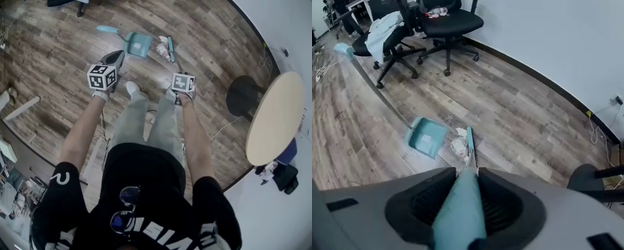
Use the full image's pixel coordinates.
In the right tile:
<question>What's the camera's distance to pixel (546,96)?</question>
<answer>Around 1.011m.</answer>
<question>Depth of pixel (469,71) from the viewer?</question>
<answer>Around 1.089m.</answer>
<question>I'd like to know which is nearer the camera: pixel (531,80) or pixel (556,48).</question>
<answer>Pixel (556,48).</answer>
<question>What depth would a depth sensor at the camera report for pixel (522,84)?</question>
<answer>Around 1.054m.</answer>
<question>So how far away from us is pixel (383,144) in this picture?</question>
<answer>Around 0.780m.</answer>
